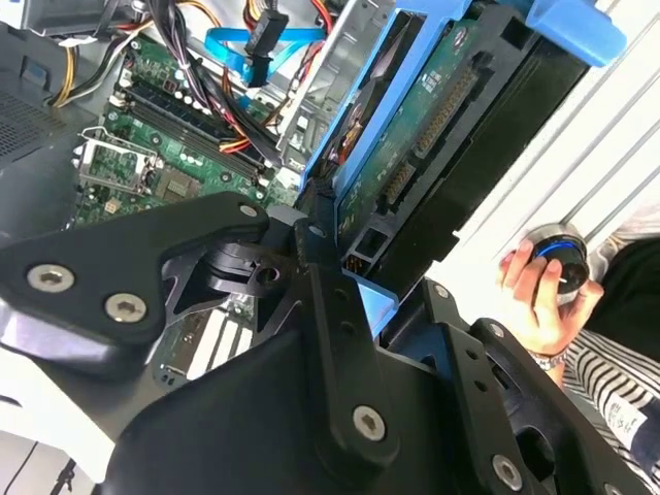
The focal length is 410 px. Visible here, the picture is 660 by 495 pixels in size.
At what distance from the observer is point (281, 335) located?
0.265 feet

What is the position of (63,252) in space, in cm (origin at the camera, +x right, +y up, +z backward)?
(-4.5, -0.1, -6.9)

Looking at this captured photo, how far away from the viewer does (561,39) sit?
82 millimetres

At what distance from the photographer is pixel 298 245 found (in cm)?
11.2

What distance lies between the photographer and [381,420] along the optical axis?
65mm

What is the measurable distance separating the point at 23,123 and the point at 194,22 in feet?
0.544

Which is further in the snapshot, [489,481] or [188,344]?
[188,344]

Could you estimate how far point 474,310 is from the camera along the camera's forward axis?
0.522m

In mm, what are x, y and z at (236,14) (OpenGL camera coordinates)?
(-80, 202, -356)

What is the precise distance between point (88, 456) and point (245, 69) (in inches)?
7.12

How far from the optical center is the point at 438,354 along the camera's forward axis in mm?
95

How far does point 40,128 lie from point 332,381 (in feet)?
1.264

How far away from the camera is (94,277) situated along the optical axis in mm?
67

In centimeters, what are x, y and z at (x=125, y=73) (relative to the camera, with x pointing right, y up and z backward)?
(-18.2, 15.4, -36.3)

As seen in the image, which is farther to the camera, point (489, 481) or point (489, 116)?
point (489, 116)

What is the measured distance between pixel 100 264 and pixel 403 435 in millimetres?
61

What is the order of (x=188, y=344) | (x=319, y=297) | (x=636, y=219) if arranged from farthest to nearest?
(x=636, y=219), (x=188, y=344), (x=319, y=297)

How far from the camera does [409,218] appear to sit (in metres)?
0.112

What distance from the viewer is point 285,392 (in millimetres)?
69

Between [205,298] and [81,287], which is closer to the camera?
[81,287]

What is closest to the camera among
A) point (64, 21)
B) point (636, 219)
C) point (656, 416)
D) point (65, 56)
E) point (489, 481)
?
point (489, 481)

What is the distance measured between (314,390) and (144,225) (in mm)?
49

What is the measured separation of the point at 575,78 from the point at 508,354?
0.225 feet
